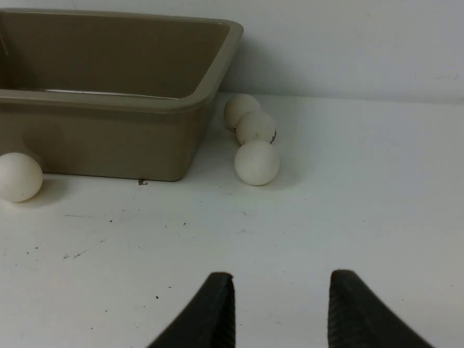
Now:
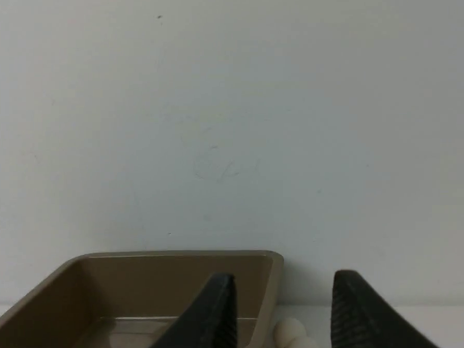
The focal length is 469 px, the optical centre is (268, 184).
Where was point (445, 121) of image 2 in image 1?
out of view
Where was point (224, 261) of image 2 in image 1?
[171, 28]
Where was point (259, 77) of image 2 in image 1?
out of view
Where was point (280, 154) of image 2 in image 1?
out of view
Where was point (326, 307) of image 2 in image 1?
[287, 98]
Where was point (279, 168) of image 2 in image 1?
out of view
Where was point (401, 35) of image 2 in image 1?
out of view
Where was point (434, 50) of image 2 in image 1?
out of view
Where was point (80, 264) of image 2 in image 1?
out of view
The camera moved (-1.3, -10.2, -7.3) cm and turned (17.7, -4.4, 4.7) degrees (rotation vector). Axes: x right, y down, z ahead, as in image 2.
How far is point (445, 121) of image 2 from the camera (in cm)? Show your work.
In image 1: out of view, so can't triangulate
Depth ≈ 55.8 cm
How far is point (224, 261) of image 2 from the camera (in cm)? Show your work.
In image 1: (171, 28)
Lens distortion: small
Corrected for the turn = (171, 28) rotated by (-17.7, 4.4, -4.7) degrees = (206, 186)
Disparity in y = 186 − 261 = -75 px
Pixels from centre = 186 − 184 = 2 px
Depth = (focal length × move down − pixels from centre × move ahead) / disparity = (469 × (-10.2) − 2 × (-7.3)) / (-75) = (-4783.8 − (-14.6)) / (-75) = -4769.2 / (-75) = 63.6 cm
